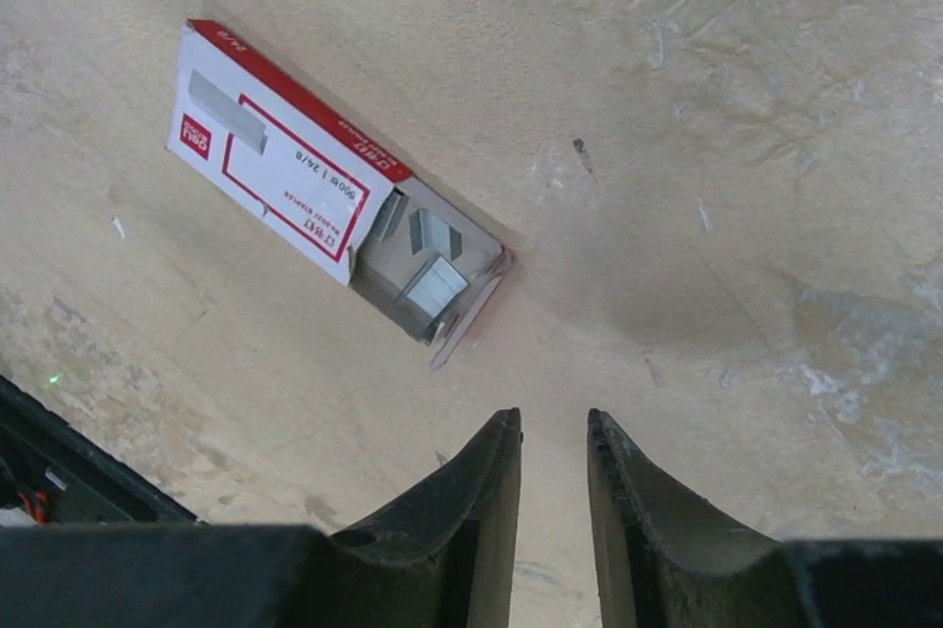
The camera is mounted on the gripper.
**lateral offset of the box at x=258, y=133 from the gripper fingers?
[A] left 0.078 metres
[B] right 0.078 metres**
[A]

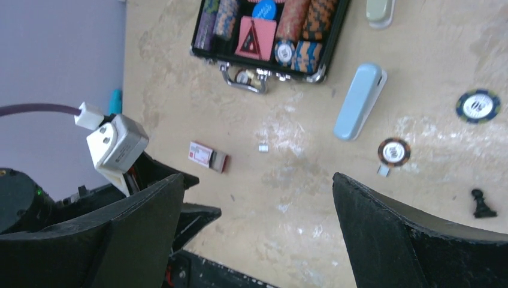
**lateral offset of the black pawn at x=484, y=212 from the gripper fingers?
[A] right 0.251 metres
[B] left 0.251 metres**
[A]

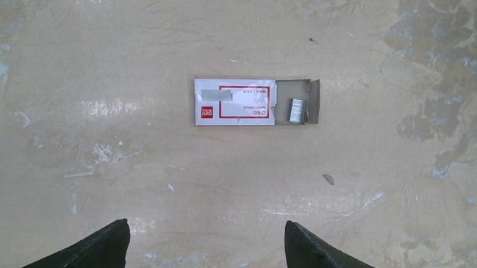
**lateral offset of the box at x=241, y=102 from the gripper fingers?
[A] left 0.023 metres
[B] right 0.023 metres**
[B]

